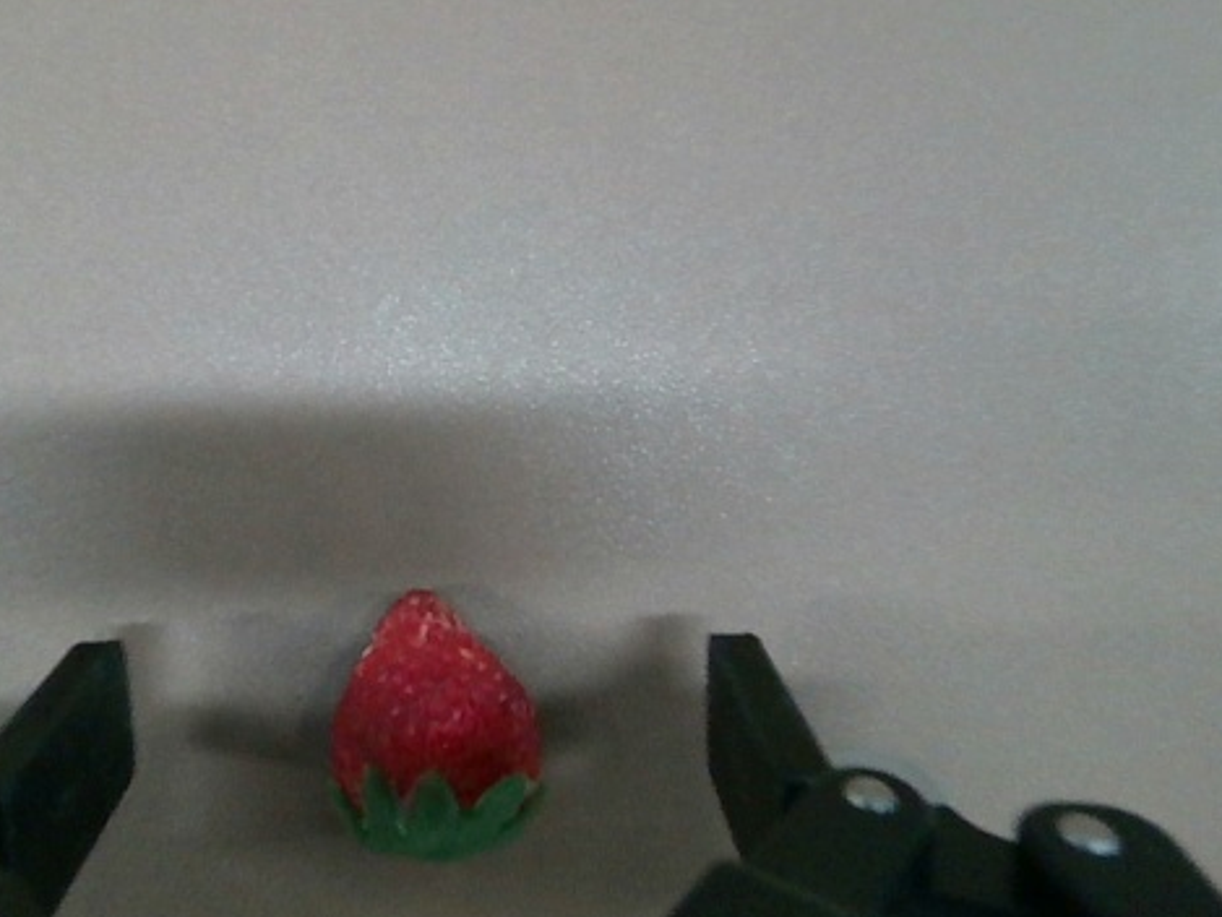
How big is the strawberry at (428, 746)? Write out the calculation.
True span ≈ 3.4 cm
Edge pixels: (355, 668), (511, 836)
Span in pixels = √((511 - 355)² + (836 - 668)²) = 229 px
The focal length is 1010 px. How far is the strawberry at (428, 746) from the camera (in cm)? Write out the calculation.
Distance = focal length · true span / span in pixels = 1010 · 3.4 / 229 = 15.0 cm
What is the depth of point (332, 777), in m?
0.154
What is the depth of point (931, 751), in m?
0.170
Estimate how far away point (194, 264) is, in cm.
17.2
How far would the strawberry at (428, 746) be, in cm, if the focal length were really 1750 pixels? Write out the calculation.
Distance = focal length · true span / span in pixels = 1750 · 3.4 / 229 = 26.0 cm
